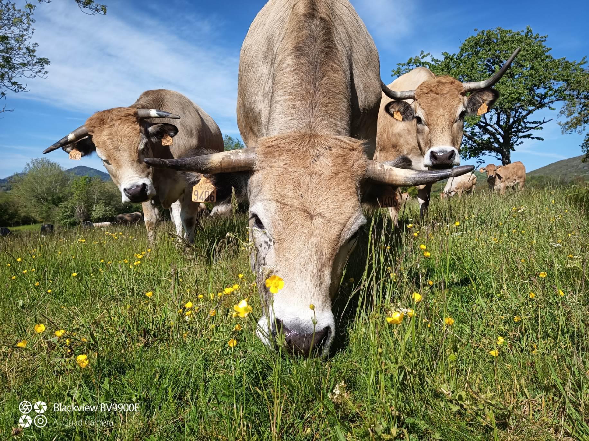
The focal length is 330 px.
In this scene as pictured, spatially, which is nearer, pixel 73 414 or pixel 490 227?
pixel 73 414

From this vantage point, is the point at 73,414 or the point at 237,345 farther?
the point at 237,345

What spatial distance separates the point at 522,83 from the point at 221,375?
3953 cm

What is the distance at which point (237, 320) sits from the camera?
103 inches

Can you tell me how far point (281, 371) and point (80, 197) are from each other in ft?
222

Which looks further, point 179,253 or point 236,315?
point 179,253

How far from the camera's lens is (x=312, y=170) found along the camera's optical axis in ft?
8.82

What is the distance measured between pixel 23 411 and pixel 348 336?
6.87ft

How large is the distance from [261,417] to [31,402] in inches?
53.7

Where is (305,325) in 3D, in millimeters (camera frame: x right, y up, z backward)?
(70, -683, -2156)

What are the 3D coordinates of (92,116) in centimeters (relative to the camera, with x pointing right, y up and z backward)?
(-392, 201, -643)

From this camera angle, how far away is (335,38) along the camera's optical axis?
411cm

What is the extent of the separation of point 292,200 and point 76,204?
6282 centimetres

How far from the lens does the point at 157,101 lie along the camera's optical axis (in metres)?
7.72

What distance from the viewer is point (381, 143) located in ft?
28.9

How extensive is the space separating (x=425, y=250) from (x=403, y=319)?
101cm

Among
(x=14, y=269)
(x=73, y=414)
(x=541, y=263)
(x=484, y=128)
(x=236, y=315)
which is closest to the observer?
(x=73, y=414)

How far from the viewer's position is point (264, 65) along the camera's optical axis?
4.83 m

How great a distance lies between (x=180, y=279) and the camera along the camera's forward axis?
372cm

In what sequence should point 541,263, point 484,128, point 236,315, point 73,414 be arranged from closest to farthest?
point 73,414 → point 236,315 → point 541,263 → point 484,128

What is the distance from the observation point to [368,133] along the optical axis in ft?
18.6

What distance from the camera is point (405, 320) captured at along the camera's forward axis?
242 cm

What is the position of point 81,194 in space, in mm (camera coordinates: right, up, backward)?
(-37936, 4667, -59188)
